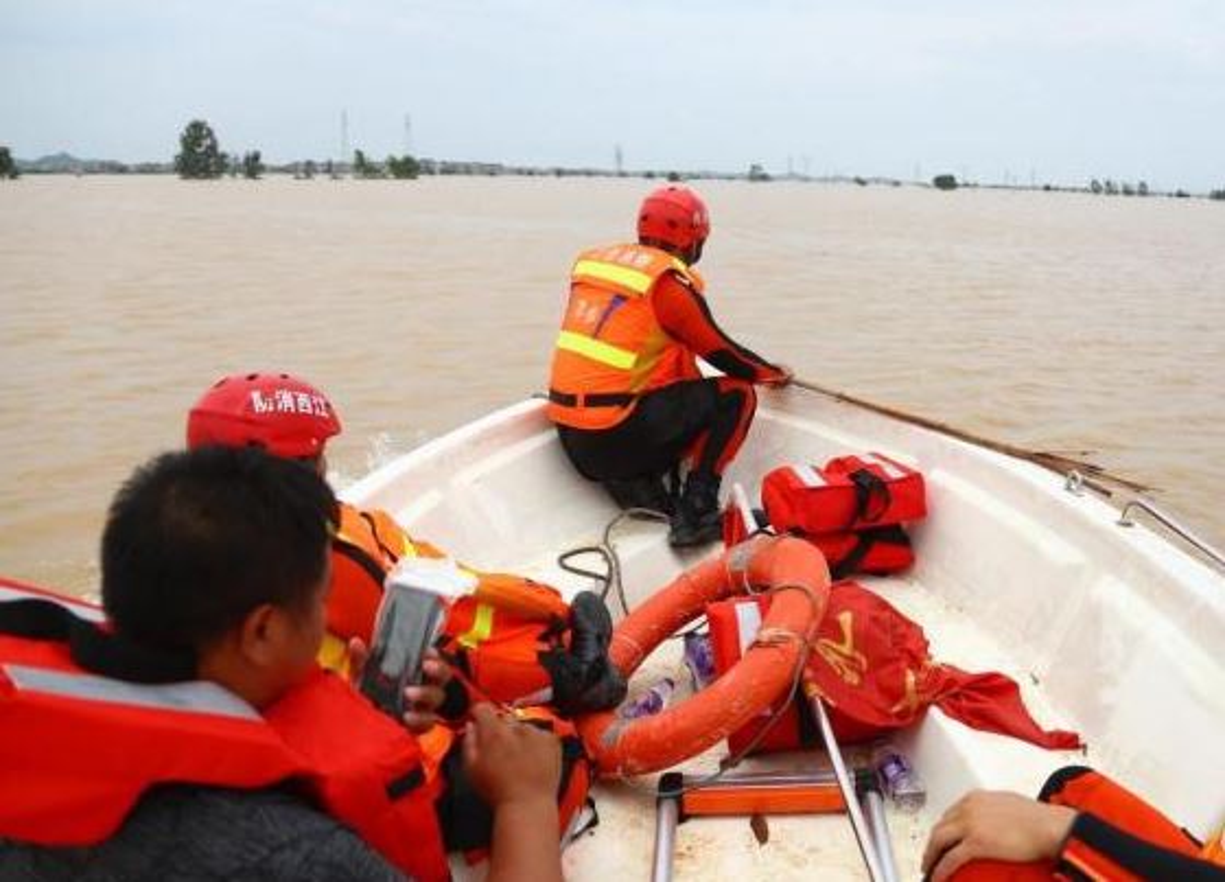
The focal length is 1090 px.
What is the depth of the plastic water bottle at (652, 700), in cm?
263.5
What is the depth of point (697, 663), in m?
2.80
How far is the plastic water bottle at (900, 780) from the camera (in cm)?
235.7
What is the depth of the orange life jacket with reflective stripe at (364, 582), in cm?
169.6
